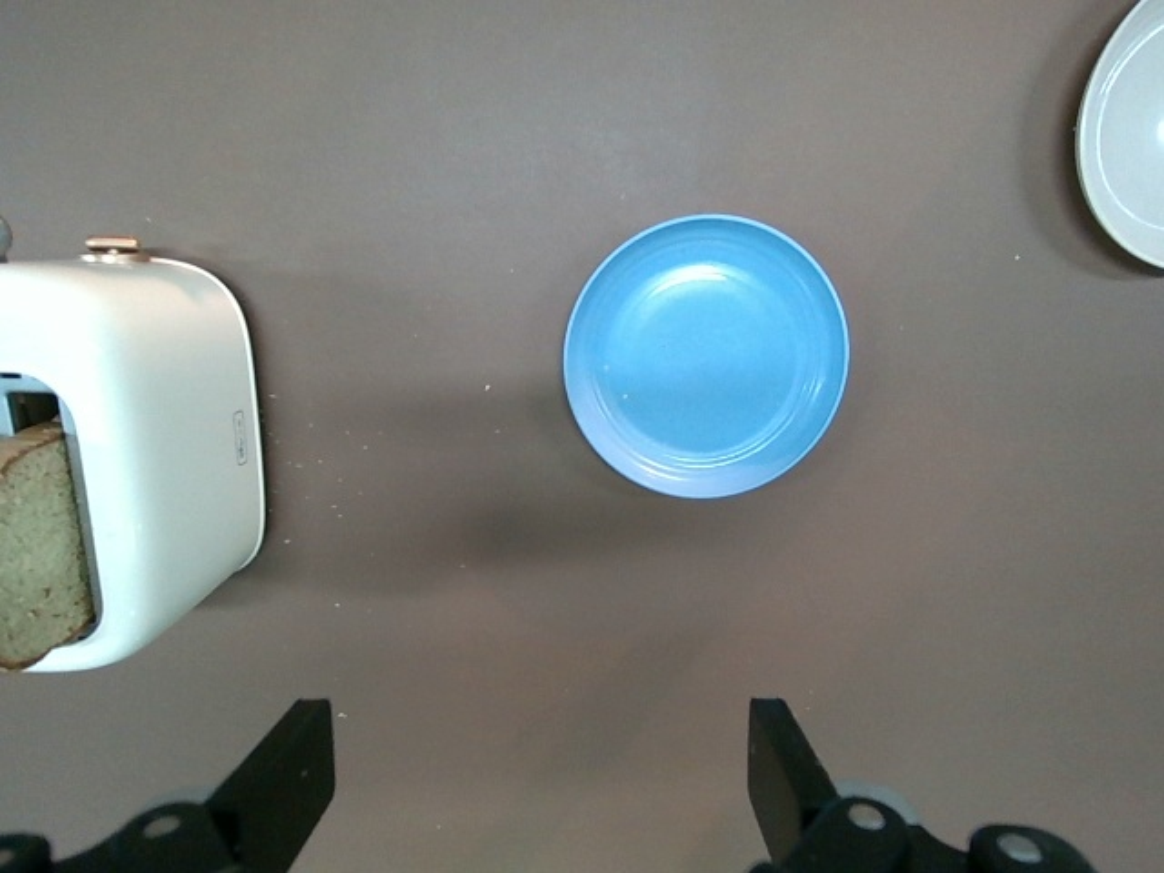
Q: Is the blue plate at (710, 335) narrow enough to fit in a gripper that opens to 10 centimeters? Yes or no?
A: no
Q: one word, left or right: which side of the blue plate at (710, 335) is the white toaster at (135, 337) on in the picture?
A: left
